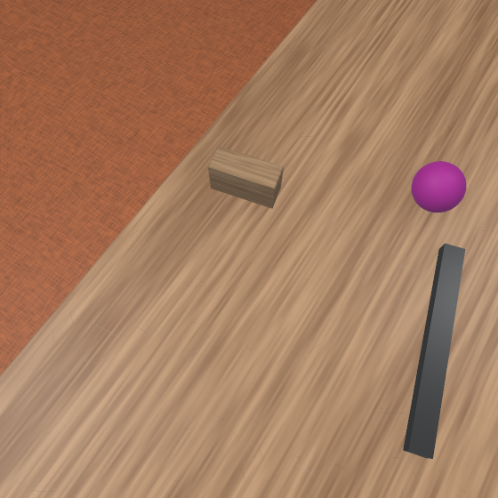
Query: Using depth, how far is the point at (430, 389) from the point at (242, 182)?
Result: 197 mm
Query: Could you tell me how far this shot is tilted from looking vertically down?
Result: 23 degrees
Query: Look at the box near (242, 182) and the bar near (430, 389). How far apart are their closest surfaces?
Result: 133 mm
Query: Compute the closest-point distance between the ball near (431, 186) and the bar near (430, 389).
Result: 25 mm
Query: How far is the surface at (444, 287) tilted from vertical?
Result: 90 degrees
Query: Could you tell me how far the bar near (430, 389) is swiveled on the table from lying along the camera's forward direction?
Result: 17 degrees
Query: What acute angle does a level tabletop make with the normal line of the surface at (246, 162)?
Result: 90 degrees
